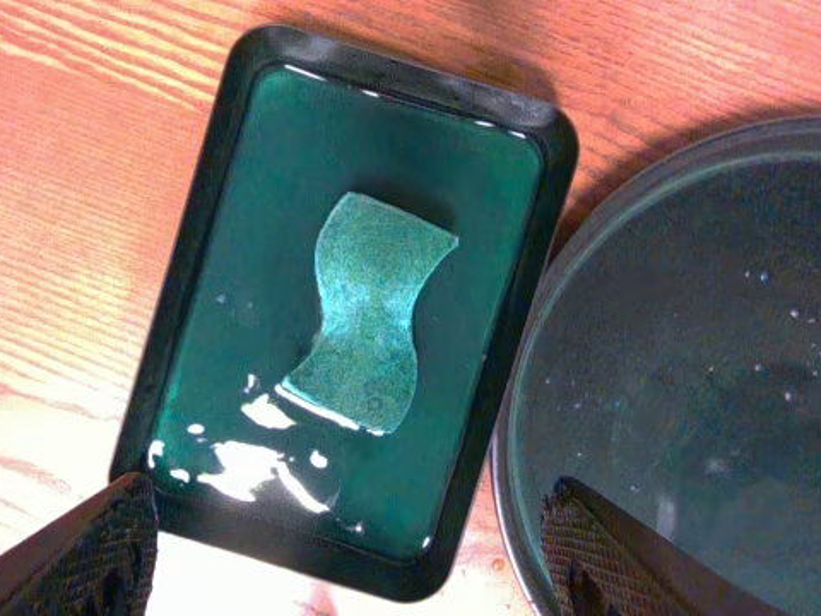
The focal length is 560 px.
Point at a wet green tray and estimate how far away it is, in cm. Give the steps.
Pixel: (192, 257)
Opposite edges: (269, 561), (415, 65)
Size in pixels = sqrt((415 - 269)**2 + (561 - 65)**2) = 517 px
True size ~ 27.6 cm
Distance from the camera = focal length * true size / size in pixels = 560 * 27.6 / 517 = 29.9 cm
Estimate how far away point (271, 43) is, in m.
0.30
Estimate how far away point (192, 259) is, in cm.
31.2
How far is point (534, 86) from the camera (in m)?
0.32
